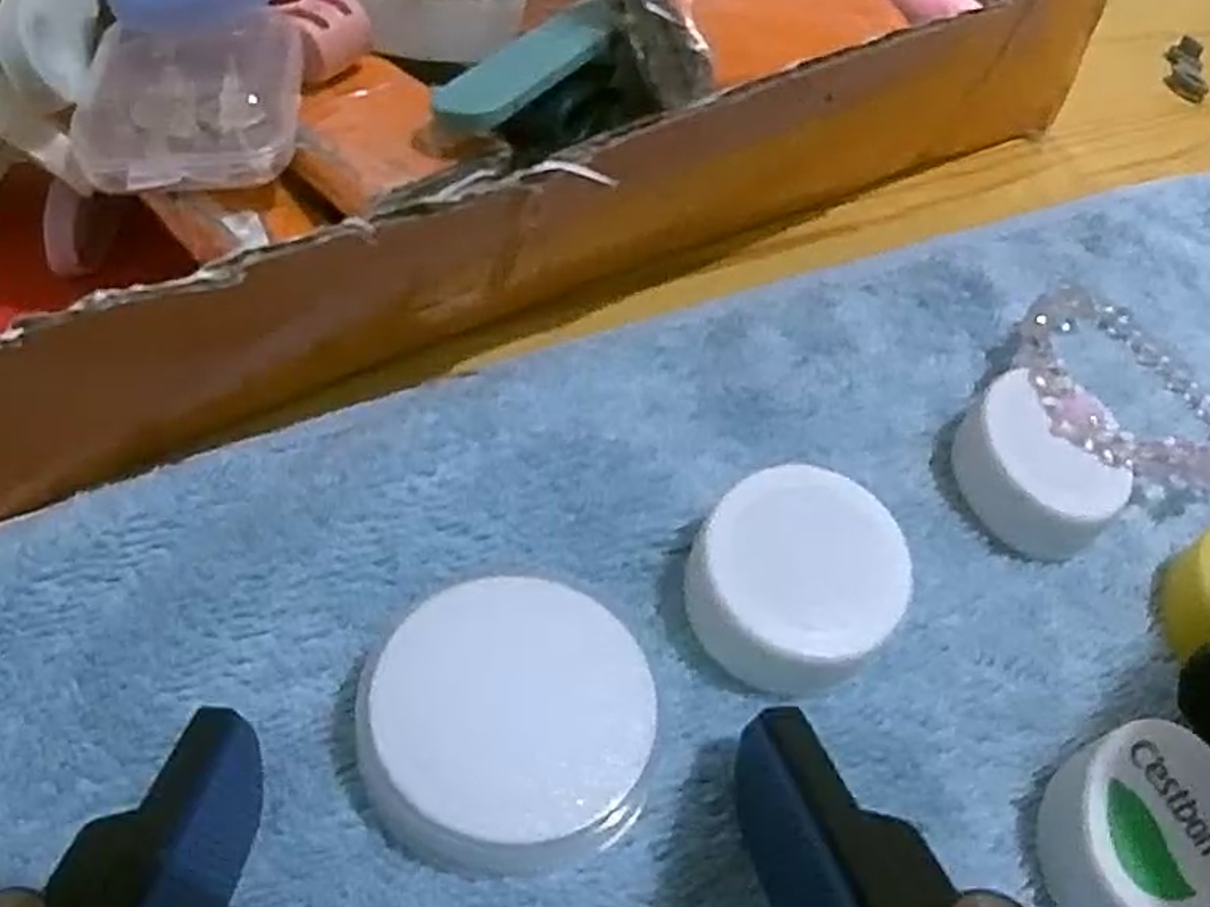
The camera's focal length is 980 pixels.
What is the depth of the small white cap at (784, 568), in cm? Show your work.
Physical span: about 3.0 cm
Opposite edges: (718, 502), (871, 655)
Span in pixels = sqrt((871 - 718)^2 + (655 - 502)^2) = 216 px
Distance from the camera = focal length * physical span / span in pixels = 980 * 3.0 / 216 = 13.6 cm
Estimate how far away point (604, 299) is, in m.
0.175
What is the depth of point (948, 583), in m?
0.139
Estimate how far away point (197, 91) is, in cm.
13.1
